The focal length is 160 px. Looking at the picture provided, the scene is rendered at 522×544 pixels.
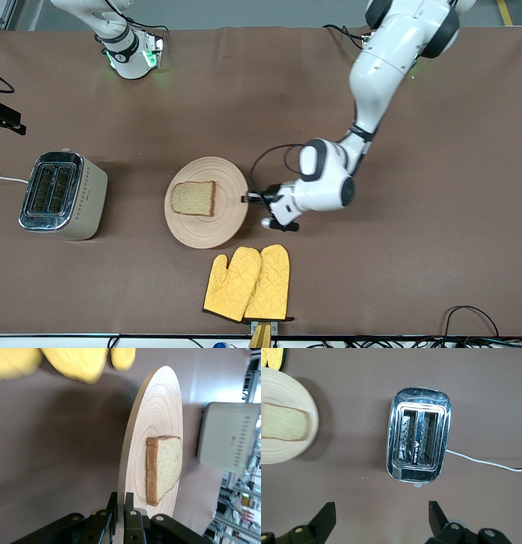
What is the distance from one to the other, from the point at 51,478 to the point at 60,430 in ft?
0.224

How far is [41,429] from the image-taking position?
0.643ft

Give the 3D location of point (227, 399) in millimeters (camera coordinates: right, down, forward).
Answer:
(495, -251, 812)

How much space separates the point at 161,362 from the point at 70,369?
0.747 ft

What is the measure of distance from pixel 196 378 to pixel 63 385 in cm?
42.7

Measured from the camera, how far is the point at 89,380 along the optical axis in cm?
21.6

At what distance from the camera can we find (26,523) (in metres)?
0.206

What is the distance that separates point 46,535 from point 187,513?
742mm

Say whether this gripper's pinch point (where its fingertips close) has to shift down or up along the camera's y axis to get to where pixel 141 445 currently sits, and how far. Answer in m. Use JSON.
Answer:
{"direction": "up", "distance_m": 0.066}

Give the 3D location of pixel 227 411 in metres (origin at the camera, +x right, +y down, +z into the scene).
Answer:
(0.317, -0.121, 0.522)

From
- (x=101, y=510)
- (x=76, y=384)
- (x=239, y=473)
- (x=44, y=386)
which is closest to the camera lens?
(x=101, y=510)

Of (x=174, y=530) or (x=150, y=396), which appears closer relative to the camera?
(x=174, y=530)

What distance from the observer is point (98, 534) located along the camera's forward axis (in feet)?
0.287

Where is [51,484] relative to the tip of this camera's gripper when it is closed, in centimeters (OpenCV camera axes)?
(-10.2, -1.1, 5.6)

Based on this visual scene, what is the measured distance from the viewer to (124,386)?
0.923 feet

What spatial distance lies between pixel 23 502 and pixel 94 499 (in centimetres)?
11.4

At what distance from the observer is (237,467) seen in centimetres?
53.7

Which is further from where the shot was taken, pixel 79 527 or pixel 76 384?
pixel 76 384

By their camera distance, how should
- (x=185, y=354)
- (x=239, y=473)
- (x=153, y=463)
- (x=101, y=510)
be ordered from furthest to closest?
(x=239, y=473) → (x=185, y=354) → (x=153, y=463) → (x=101, y=510)

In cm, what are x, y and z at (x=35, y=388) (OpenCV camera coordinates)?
(-11.2, -6.9, 18.2)

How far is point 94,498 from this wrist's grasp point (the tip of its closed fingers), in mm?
136

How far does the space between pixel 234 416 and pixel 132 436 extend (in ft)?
1.645

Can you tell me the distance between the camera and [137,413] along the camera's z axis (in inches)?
6.01

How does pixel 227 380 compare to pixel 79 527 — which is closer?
pixel 79 527

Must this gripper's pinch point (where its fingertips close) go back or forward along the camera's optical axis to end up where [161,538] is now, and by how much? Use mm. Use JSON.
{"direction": "back", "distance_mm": 58}

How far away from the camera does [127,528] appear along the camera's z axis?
3.69 inches

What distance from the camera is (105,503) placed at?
1.013ft
